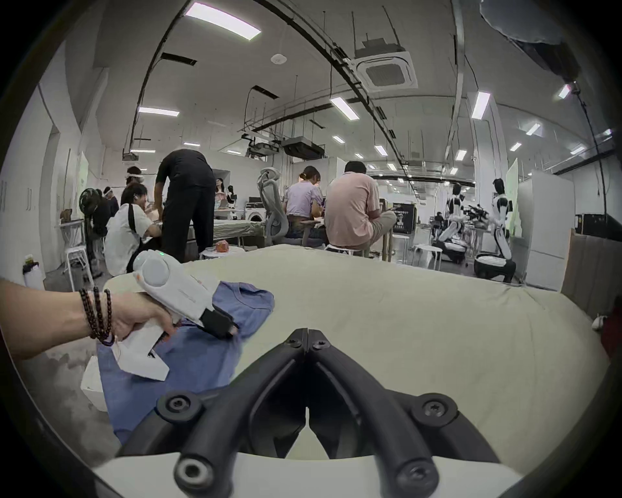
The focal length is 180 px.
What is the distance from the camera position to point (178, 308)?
21.2 centimetres

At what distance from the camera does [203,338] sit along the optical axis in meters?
0.295

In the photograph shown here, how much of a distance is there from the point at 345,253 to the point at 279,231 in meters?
0.706

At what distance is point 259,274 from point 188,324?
381 mm

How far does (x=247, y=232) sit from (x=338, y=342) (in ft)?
6.230

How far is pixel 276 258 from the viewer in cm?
95.2

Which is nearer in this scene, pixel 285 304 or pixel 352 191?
pixel 285 304

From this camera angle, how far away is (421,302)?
0.481m

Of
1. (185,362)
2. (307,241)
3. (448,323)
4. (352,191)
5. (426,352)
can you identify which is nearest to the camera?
(185,362)

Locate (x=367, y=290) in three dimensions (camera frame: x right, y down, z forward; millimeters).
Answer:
(188, 135, 582)

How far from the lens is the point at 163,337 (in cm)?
20.9

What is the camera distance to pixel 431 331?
0.336 metres

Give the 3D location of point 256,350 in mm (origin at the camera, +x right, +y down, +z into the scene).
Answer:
(-97, 182, 291)

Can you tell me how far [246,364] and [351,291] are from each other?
1.313 ft

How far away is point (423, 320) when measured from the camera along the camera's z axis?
1.264ft

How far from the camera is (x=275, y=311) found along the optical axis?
0.434 meters

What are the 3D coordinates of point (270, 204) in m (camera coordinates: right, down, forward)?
(-0.380, -0.427, 1.716)

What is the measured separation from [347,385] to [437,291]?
2.224 feet

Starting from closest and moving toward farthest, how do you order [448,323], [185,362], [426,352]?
[185,362] < [426,352] < [448,323]

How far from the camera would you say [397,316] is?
414mm

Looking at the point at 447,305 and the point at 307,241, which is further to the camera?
the point at 307,241

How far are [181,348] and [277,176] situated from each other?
1568mm

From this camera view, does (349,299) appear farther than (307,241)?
No
